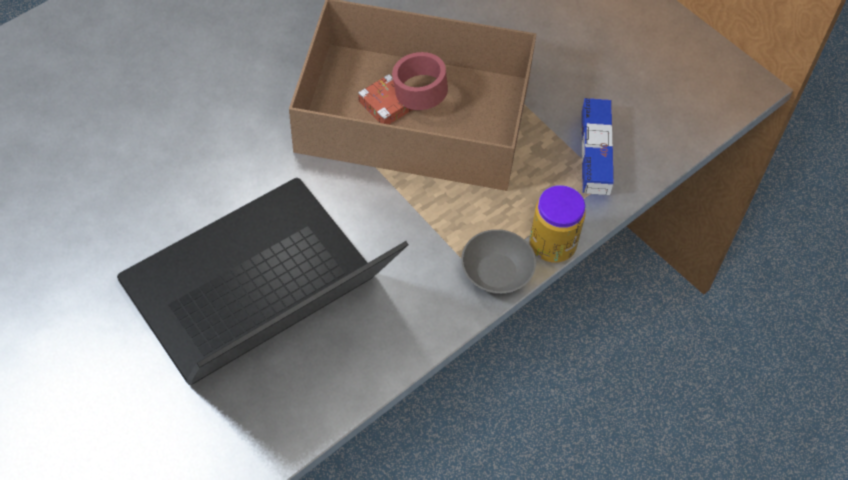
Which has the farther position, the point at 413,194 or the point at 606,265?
the point at 606,265

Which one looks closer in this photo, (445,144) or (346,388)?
(346,388)

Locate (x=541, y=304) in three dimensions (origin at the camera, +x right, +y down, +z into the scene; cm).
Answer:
(27.7, 15.2, 276.0)

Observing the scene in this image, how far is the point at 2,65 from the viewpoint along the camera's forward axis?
2136 millimetres

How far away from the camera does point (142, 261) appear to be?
190.8 cm

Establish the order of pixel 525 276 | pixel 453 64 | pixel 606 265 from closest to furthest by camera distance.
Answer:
pixel 525 276 < pixel 453 64 < pixel 606 265

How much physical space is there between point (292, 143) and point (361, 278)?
0.352 m

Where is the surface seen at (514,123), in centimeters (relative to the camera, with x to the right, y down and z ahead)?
(16.2, -20.8, 209.8)

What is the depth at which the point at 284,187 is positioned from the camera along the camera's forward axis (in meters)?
1.996

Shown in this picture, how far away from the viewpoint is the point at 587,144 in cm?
203.1

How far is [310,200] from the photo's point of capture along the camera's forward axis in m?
1.983

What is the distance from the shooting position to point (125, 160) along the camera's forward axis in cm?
203.0

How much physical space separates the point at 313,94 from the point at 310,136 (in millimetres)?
142

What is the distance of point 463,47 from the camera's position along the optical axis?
212.0 cm

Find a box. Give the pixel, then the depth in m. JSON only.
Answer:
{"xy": [382, 101], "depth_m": 2.080}

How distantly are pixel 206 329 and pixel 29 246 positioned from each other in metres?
0.345

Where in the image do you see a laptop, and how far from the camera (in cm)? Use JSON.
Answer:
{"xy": [246, 278], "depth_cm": 189.6}

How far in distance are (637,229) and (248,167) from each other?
1171mm

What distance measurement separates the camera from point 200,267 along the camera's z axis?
75.01 inches
